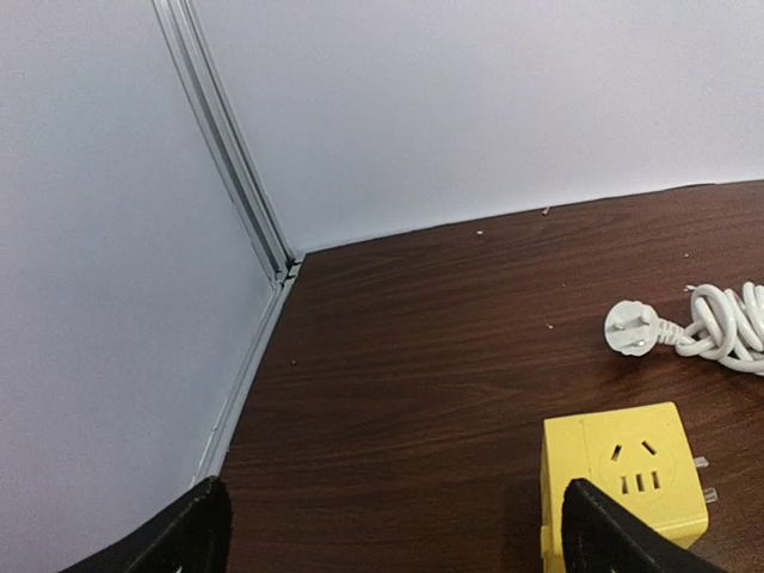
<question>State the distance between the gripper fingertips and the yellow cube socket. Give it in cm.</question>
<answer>10 cm.</answer>
